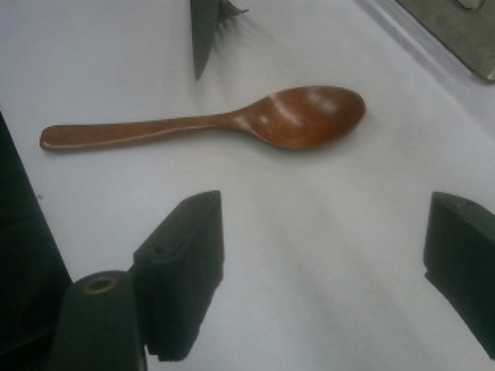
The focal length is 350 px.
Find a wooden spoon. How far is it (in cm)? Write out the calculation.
Location: (303, 116)
Endpoints: (42, 147), (363, 111)
Size in the image = sqrt((363 - 42)^2 + (147 - 111)^2) = 323 px
Physical size ≈ 18.1 cm
Depth = focal length * physical size / size in the image = 350 * 18.1 / 323 = 19.6 cm
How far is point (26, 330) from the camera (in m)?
0.199
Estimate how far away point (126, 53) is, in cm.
22.6
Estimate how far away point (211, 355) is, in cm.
16.0
